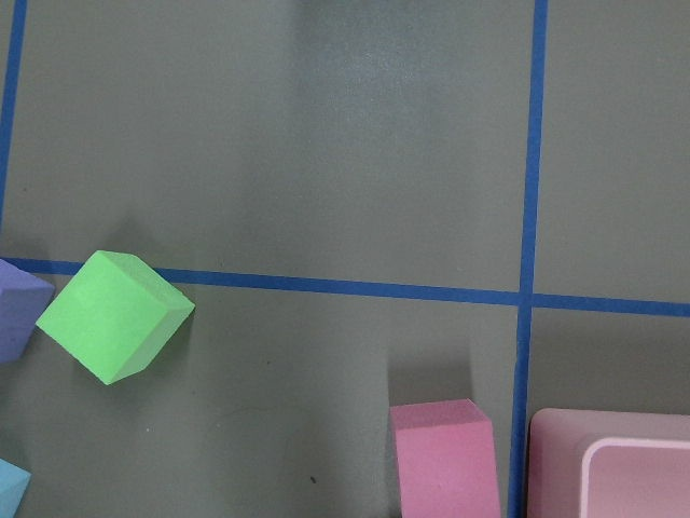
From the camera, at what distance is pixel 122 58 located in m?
0.377

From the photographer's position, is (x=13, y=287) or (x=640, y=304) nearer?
(x=13, y=287)

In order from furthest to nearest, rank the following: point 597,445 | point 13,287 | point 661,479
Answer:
point 661,479
point 13,287
point 597,445

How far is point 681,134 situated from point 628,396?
0.645ft

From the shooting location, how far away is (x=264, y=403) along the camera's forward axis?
36.4 centimetres

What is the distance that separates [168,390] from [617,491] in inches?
13.10

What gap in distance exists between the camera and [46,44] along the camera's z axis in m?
0.378

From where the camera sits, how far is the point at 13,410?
36.7 cm

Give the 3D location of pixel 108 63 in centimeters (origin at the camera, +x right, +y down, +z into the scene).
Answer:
(-18.0, -14.7, 37.7)

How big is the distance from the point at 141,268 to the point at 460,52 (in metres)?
0.282

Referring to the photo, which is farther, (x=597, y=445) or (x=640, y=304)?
(x=640, y=304)

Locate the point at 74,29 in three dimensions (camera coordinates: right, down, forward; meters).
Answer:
(-0.206, -0.174, 0.378)

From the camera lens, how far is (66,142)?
1.231 feet

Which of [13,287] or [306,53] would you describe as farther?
[306,53]

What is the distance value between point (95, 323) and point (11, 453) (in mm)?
148

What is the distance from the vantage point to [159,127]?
1.228ft

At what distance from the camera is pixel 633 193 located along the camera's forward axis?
365 mm

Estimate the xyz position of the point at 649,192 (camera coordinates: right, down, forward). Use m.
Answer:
(0.223, -0.047, 0.364)

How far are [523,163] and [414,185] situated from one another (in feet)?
0.268

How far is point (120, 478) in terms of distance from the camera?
36.3 centimetres

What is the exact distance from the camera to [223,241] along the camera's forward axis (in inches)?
14.57

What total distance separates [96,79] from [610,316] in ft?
1.383

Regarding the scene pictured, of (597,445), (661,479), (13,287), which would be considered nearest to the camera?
(597,445)
